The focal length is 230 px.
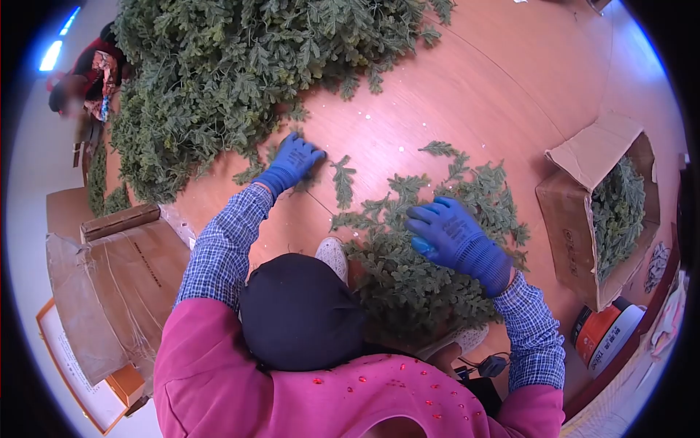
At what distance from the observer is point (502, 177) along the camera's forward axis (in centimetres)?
44.7

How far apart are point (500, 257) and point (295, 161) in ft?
1.382

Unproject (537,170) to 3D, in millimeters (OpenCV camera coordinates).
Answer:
(479, -127, 423)

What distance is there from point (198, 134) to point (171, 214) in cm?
52.4

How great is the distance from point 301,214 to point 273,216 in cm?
9.2

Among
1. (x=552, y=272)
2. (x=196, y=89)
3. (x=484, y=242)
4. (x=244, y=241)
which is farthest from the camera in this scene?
(x=552, y=272)

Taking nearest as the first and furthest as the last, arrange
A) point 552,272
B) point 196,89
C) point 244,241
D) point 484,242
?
1. point 484,242
2. point 244,241
3. point 196,89
4. point 552,272

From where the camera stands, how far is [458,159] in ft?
1.504

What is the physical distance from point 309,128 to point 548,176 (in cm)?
64.3

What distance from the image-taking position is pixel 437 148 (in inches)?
18.34

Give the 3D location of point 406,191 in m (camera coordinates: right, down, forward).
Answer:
(0.119, -0.062, 0.479)

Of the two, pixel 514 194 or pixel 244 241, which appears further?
pixel 514 194

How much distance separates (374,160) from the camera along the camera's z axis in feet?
1.706

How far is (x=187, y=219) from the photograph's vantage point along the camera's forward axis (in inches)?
28.22

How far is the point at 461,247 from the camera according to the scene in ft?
0.905

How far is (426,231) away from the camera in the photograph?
12.41 inches

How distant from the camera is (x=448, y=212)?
0.311m

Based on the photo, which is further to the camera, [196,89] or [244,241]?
[196,89]

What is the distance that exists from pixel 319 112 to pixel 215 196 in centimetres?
43.3

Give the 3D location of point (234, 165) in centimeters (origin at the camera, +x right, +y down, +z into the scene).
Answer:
(-36.3, -16.6, 60.9)

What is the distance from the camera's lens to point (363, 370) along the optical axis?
0.650 ft

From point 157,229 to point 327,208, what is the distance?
0.763 m
